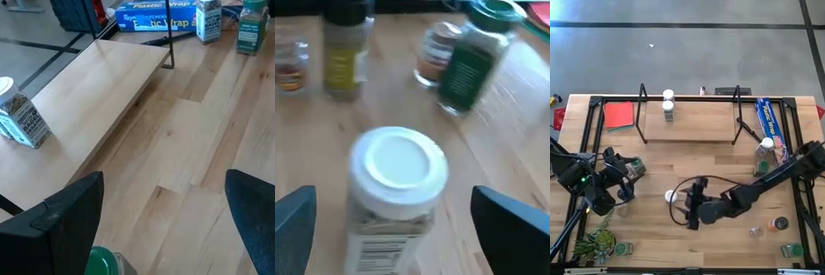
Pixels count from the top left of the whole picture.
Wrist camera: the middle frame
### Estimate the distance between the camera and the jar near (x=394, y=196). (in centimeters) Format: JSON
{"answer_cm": 12.7}

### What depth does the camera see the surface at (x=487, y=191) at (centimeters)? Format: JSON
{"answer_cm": 10.3}

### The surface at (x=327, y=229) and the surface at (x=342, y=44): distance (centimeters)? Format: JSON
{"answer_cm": 15.7}

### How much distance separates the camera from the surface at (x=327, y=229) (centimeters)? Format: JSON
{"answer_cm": 21.8}

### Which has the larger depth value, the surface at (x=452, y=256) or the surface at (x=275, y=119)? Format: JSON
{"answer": "surface at (x=275, y=119)"}

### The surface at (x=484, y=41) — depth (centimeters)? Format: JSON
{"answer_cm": 27.2}

